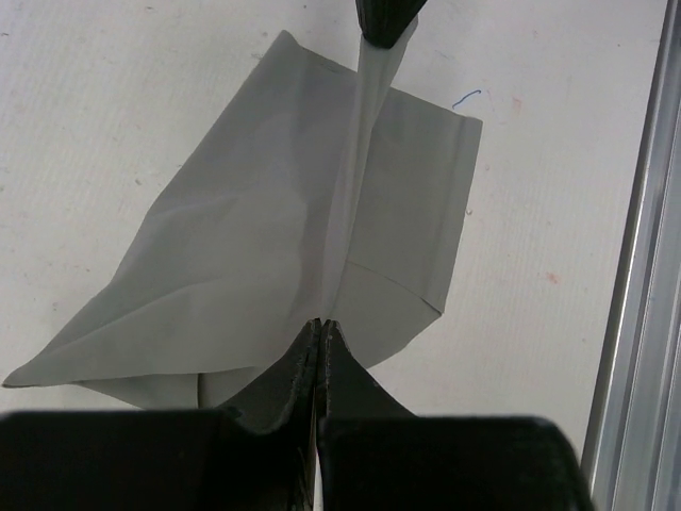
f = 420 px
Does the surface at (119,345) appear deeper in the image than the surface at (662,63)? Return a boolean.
False

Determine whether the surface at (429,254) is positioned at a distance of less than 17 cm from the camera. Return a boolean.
False

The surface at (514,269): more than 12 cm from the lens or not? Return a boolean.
True

